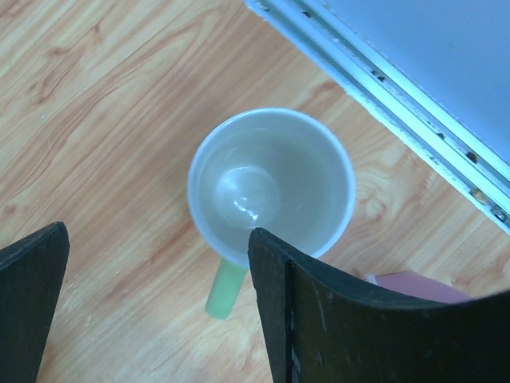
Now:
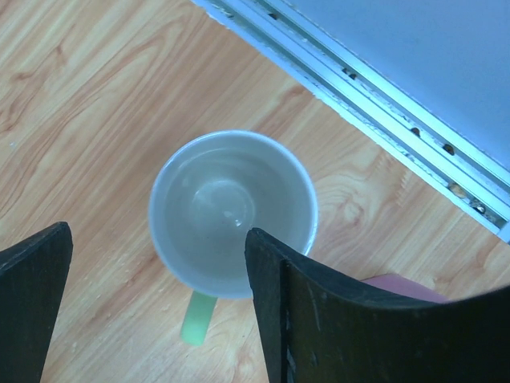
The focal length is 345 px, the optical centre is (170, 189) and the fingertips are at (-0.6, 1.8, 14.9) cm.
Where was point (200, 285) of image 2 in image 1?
[234, 257]
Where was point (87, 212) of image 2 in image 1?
[113, 189]
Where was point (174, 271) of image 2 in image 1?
[208, 241]
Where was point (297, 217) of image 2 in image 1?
[328, 207]
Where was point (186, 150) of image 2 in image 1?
[227, 124]
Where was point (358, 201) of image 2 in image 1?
[382, 198]
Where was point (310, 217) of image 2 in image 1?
[344, 207]
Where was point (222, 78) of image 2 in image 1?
[256, 68]
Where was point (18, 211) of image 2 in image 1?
[43, 183]
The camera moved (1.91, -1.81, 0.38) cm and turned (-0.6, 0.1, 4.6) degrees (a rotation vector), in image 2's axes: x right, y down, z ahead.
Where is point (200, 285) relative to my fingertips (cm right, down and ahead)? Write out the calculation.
Same point in image 1: (234, 257)
Lens distortion: small
Corrected for the turn = (234, 257) rotated by (0.6, -0.1, -4.6) degrees = (238, 248)
Parallax in x = 238 − 200 = 38 px
Pixels from centre = 238 − 170 = 68 px
Depth = (focal length × move right − pixels from centre × move ahead) / parallax = (345 × 1.91 − 68 × 0.38) / 38 = (658.95 − 25.84) / 38 = 633.11 / 38 = 16.7 cm
Right of the camera = (x − centre x) × depth / focal length = (200 − 170) × 16.7 / 345 = 1.5 cm
Down from the camera = (y − centre y) × depth / focal length = (285 − 189) × 16.7 / 345 = 4.6 cm
From the fingertips = (right, down, depth) − fingertips = (1.5, 4.6, 16.7) − (-0.6, 1.8, 14.9) = (2.1, 2.8, 1.8) cm
Between the fingers? no
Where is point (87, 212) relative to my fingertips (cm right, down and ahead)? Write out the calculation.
Same point in image 1: (113, 189)
Lens distortion: small
Corrected for the turn = (113, 189) rotated by (0.6, -0.1, -4.6) degrees = (112, 190)
Parallax in x = 112 − 87 = 25 px
Pixels from centre = 112 − 170 = -58 px
Depth = (focal length × move right − pixels from centre × move ahead) / parallax = (345 × 1.91 − (-58) × 0.38) / 25 = (658.95 − (-22.04)) / 25 = 680.99 / 25 = 27.2 cm
Right of the camera = (x − centre x) × depth / focal length = (87 − 170) × 27.2 / 345 = -6.5 cm
Down from the camera = (y − centre y) × depth / focal length = (212 − 189) × 27.2 / 345 = 1.8 cm
From the fingertips = (right, down, depth) − fingertips = (-6.5, 1.8, 27.2) − (-0.6, 1.8, 14.9) = (-5.9, 0.0, 12.3) cm
Between the fingers? no
